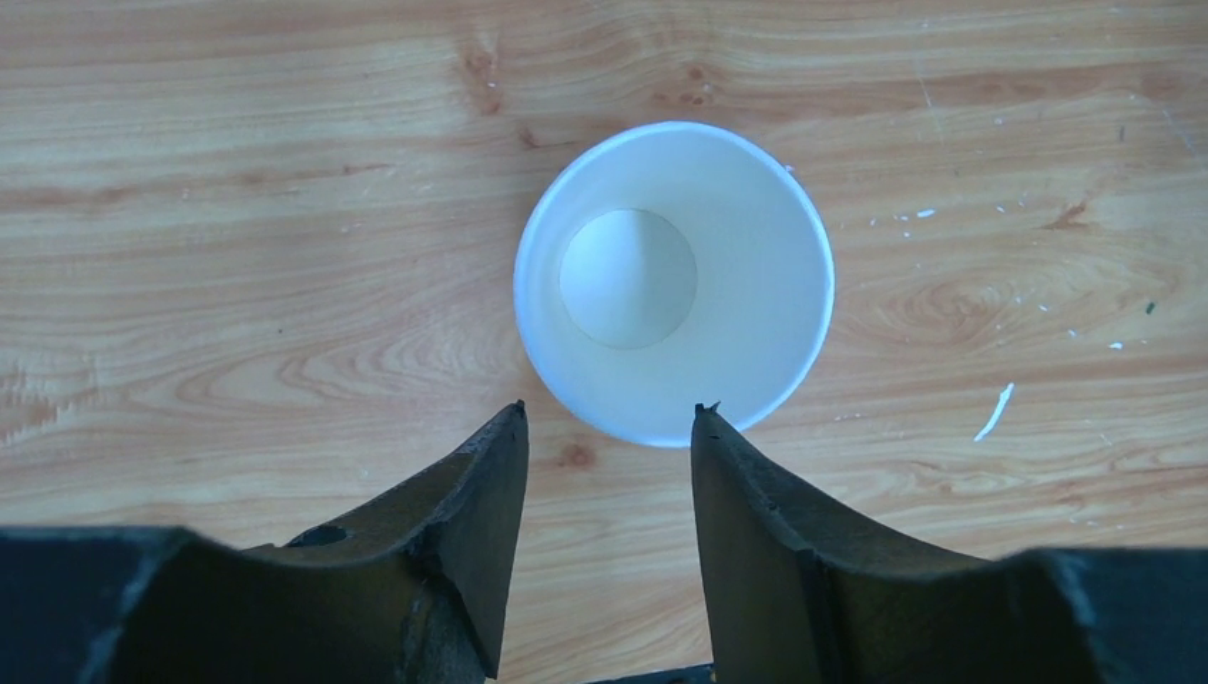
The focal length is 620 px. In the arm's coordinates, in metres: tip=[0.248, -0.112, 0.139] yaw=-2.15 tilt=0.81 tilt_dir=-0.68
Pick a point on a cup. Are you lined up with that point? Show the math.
Cup: pixel (673, 285)
Where the gripper would land if it went straight down: (601, 403)
Error right in the image ≈ 0.040 m
Error up in the image ≈ 0.034 m
Image right, in the arm's axes = (cos(yaw), sin(yaw)) = (cos(-2.15), sin(-2.15)) = (-0.547, -0.837)
Image up, in the arm's axes = (-sin(yaw), cos(yaw)) = (0.837, -0.547)
Move = error right * image right + error up * image up = 0.040 * (-0.547, -0.837) + 0.034 * (0.837, -0.547) = (0.007, -0.052) m
Goal = tip + move = (0.248, -0.112) + (0.007, -0.052) = (0.255, -0.164) m
Distance to move = sqrt(0.007^2 + (-0.052)^2) = 0.052 m
Lined up (within 0.02 m)? 0.052 >= 0.02, so no
